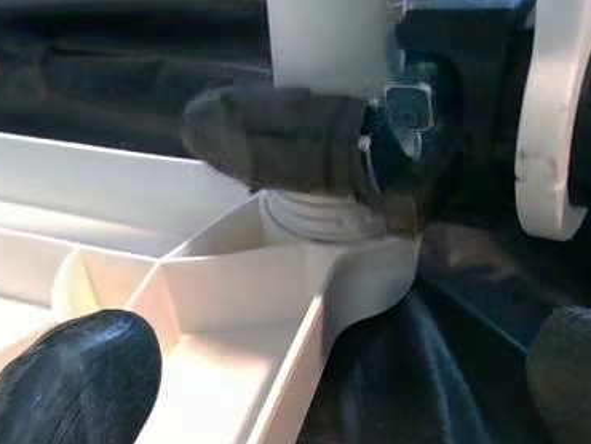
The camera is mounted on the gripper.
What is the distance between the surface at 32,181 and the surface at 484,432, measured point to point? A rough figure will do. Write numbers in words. one hundred ninety millimetres
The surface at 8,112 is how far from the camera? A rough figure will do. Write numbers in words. three hundred sixty-one millimetres
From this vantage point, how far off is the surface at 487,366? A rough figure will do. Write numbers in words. one hundred ninety-three millimetres
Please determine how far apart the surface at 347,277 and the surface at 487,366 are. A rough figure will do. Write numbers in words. fifty millimetres
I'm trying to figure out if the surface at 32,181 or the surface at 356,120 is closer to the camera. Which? the surface at 356,120
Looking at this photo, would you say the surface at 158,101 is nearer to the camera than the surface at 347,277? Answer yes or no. no
